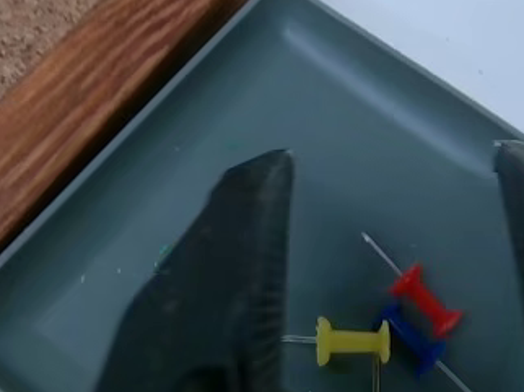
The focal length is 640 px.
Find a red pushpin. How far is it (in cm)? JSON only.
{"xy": [412, 288], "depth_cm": 12.3}
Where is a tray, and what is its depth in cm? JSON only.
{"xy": [69, 270], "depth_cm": 11.3}
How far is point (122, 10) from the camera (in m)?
0.127
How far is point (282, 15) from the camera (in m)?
0.140
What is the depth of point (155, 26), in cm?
12.7
